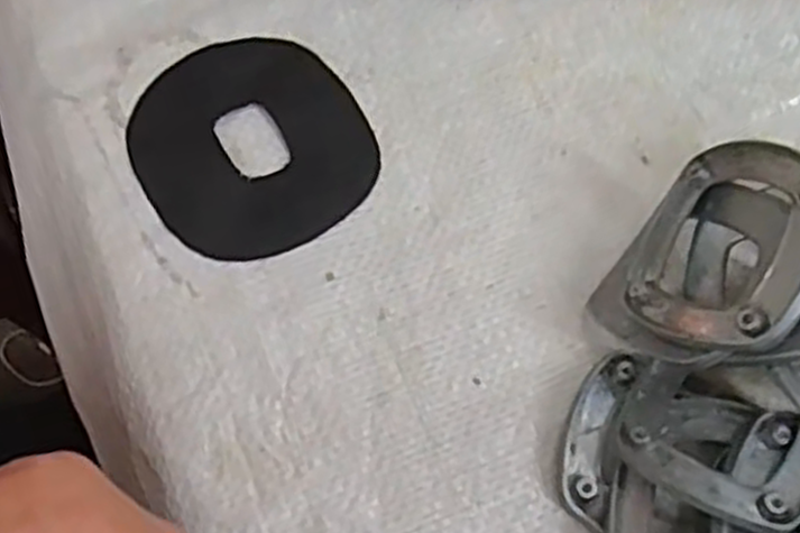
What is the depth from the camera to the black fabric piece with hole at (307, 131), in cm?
30.6
